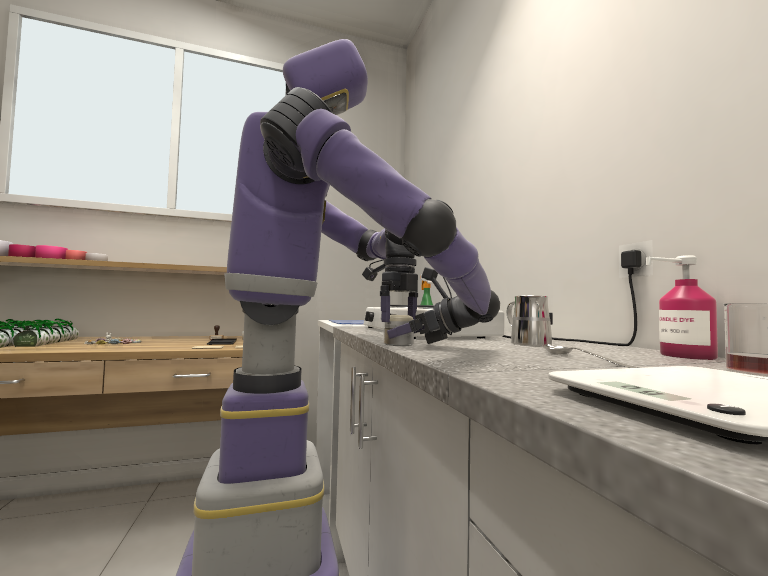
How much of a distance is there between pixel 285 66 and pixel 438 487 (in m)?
0.76

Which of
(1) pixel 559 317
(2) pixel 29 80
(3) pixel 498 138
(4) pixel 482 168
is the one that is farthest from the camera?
(2) pixel 29 80

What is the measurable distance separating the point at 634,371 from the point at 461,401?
18.3 cm

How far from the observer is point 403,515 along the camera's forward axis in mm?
629

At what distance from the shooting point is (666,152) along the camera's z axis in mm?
741

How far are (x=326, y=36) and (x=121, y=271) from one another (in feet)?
6.10

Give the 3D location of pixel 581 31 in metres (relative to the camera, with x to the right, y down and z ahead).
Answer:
(0.552, -0.717, 0.967)

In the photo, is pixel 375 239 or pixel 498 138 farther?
pixel 498 138

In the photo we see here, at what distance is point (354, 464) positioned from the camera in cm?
100.9

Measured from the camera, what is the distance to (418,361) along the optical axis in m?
0.52

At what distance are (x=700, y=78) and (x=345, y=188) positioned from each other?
2.497 ft

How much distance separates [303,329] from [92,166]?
138.0cm

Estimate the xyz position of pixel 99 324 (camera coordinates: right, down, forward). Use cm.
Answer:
(-146.1, 18.7, 177.6)

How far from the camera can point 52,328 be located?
4.988 feet

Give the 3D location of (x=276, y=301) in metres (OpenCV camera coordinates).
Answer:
(-0.180, 0.023, 0.578)

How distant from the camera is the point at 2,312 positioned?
166.3 cm

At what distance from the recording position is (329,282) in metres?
2.14

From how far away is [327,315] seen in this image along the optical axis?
2.12 m

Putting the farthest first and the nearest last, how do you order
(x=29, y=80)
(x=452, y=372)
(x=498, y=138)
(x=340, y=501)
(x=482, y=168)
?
(x=29, y=80) → (x=482, y=168) → (x=498, y=138) → (x=340, y=501) → (x=452, y=372)

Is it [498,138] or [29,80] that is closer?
[498,138]

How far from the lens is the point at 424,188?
6.502ft

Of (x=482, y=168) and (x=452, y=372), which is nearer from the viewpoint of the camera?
(x=452, y=372)

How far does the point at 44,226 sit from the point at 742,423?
2.47m
